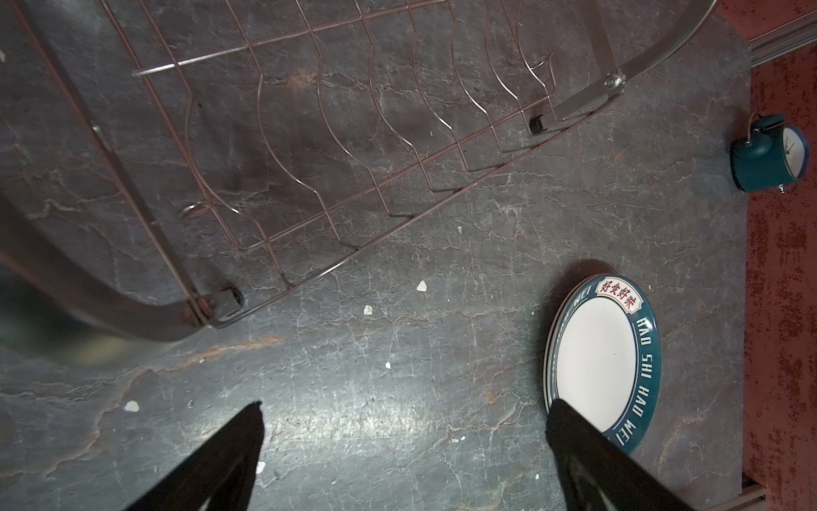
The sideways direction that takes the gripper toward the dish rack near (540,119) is right.
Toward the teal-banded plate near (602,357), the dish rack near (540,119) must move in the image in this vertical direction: down.
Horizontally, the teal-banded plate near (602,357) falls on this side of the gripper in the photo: right
